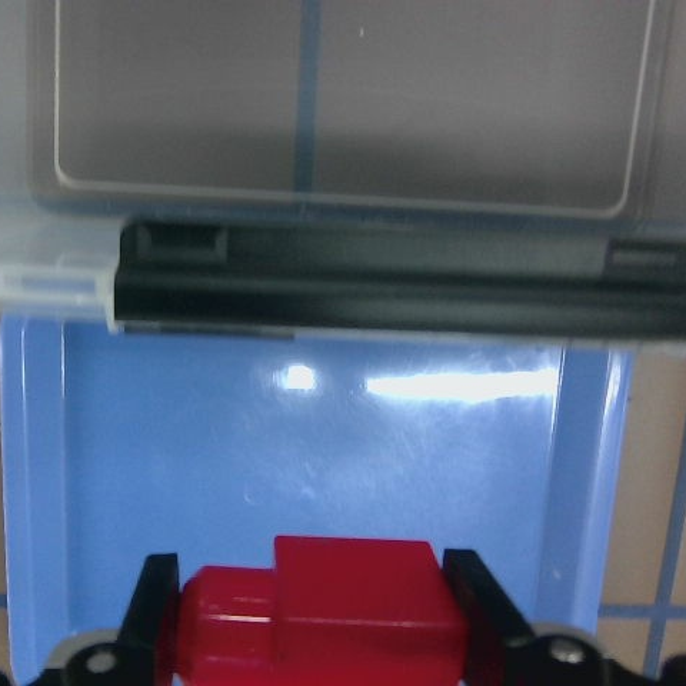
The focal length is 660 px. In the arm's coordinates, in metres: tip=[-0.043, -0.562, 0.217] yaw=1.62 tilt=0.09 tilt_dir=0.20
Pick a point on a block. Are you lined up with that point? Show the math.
Block: at (319, 613)
Where the gripper would land: (309, 582)
Error right in the picture ≈ -0.001 m
Error up in the picture ≈ 0.009 m (as if seen from straight overhead; perspective puts the point's pixel below the landing spot)
Picture right, in the arm's axes = (cos(yaw), sin(yaw)) = (cos(1.62), sin(1.62)) = (-0.049, 0.999)
Picture up, in the arm's axes = (-sin(yaw), cos(yaw)) = (-0.999, -0.049)
Move = error right × picture right + error up × picture up = -0.001 × (-0.049, 0.999) + 0.009 × (-0.999, -0.049) = (-0.009, -0.001) m
Goal = tip + move = (-0.043, -0.562) + (-0.009, -0.001) = (-0.052, -0.563) m
Distance to move = √((-0.009)² + (-0.001)²) = 0.009 m
Lined up (within 0.02 m)? 0.009 < 0.02, so yes
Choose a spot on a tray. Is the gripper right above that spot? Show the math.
Tray: at (297, 443)
Where the gripper would land: (309, 582)
Error right in the picture ≈ 0.013 m
Error up in the picture ≈ -0.042 m (as if seen from straight overhead; perspective puts the point's pixel above the landing spot)
Picture right, in the arm's axes = (cos(yaw), sin(yaw)) = (cos(1.62), sin(1.62)) = (-0.049, 0.999)
Picture up, in the arm's axes = (-sin(yaw), cos(yaw)) = (-0.999, -0.049)
Move = error right × picture right + error up × picture up = 0.013 × (-0.049, 0.999) + (-0.042) × (-0.999, -0.049) = (0.041, 0.015) m
Goal = tip + move = (-0.043, -0.562) + (0.041, 0.015) = (-0.002, -0.547) m
Distance to move = √(0.041² + 0.015²) = 0.044 m
Lined up (within 0.02 m)? 0.044 ≥ 0.02, so no
